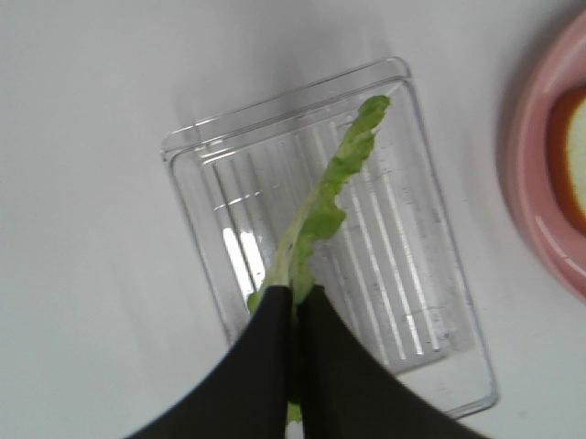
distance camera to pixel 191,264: 28.5 cm
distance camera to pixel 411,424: 6.1 cm
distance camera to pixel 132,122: 27.6 cm
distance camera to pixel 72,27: 26.9 cm
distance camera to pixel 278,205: 28.3 cm
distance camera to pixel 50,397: 29.0 cm
